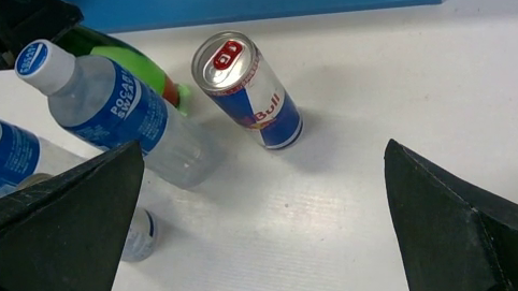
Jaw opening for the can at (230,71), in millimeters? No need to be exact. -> 48 mm
